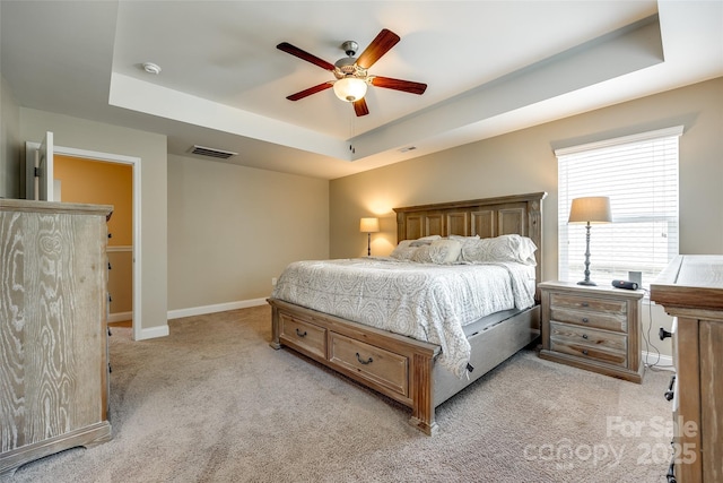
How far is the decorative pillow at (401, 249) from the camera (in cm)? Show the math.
Endpoints: (390, 256), (416, 240)
Physical size ≈ 40.1 cm
Size in the image = √((416 − 390)² + (256 − 240)²) = 31 px
Focal length ≈ 310 px
Distance from the camera = focal length × physical size / size in the image = 310 × 40.1 / 31 = 401.0 cm
